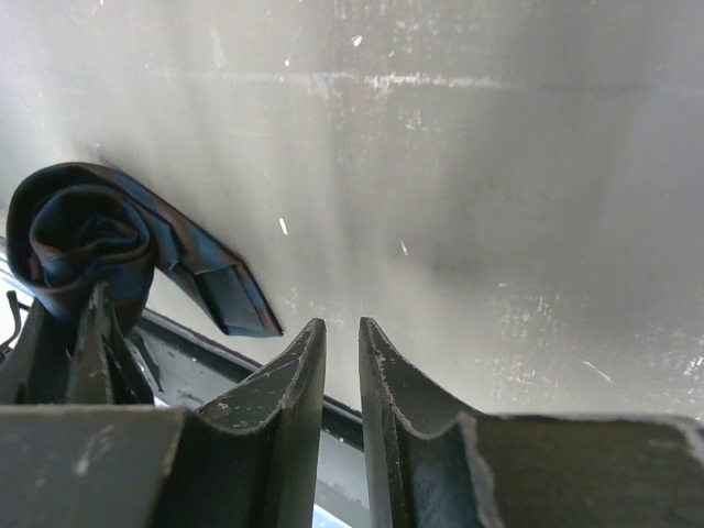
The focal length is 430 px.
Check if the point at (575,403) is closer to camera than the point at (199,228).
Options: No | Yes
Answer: Yes
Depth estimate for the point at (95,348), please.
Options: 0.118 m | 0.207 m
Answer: 0.207 m
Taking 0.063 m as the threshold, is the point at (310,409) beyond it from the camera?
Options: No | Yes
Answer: Yes
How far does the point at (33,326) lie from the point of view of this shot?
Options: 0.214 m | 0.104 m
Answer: 0.214 m
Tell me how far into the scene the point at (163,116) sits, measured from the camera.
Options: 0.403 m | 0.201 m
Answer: 0.201 m
